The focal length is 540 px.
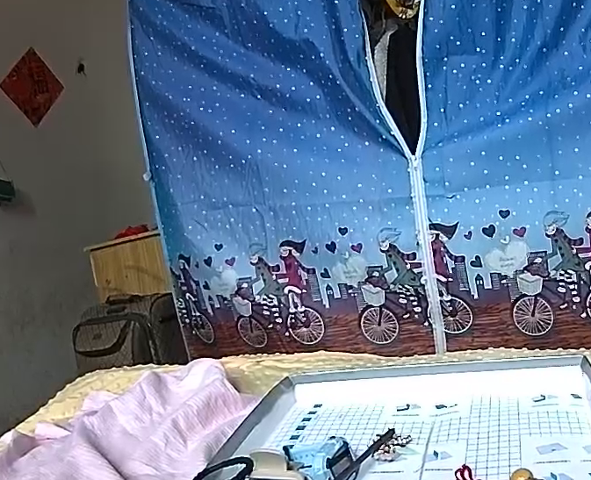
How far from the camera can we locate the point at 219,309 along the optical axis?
1.475 metres

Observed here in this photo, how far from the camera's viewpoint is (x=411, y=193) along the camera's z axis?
3.946ft

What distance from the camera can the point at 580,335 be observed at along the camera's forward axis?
1.073m

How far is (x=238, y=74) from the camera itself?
1382mm

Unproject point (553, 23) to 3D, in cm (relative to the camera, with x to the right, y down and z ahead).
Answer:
(53.8, -51.4, 104.6)

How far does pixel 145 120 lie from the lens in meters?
1.530

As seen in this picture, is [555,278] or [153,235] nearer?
[555,278]

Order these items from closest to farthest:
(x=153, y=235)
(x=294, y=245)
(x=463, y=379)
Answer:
(x=463, y=379)
(x=294, y=245)
(x=153, y=235)

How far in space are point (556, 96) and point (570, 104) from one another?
0.036 meters

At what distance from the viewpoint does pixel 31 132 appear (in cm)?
248.4

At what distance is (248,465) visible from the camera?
0.417m

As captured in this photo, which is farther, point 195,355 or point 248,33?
point 195,355

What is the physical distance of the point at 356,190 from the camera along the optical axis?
1258 mm

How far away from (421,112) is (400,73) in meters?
0.113

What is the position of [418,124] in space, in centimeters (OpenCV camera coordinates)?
(27.4, -27.5, 121.7)

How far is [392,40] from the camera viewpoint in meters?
1.247

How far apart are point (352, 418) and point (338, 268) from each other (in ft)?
2.509

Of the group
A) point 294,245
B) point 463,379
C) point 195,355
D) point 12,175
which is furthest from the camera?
point 12,175

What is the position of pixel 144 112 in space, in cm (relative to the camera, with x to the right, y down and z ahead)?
(-45.2, -38.4, 153.0)

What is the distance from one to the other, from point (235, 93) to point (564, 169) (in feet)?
2.735

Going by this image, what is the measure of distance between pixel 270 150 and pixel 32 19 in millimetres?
2071

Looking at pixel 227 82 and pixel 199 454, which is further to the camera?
pixel 227 82

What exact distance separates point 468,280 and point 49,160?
2.246 m
